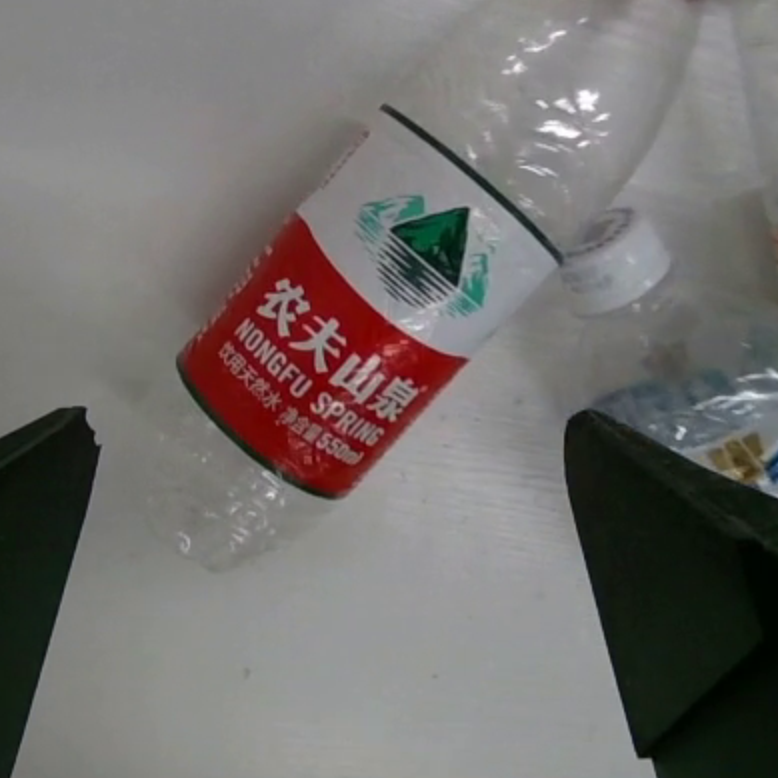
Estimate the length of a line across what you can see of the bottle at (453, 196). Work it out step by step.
Actual span ~ 5.9 cm
Edge pixels: (369, 127), (548, 274)
Span in the image = sqrt((548 - 369)**2 + (274 - 127)**2) = 232 px
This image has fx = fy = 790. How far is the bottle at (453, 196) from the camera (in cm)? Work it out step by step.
Depth = focal length * actual span / span in the image = 790 * 5.9 / 232 = 20.1 cm
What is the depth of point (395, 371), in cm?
19.7
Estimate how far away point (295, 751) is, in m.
0.303
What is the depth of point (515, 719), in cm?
30.8
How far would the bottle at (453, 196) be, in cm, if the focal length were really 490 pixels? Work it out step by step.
Depth = focal length * actual span / span in the image = 490 * 5.9 / 232 = 12.5 cm
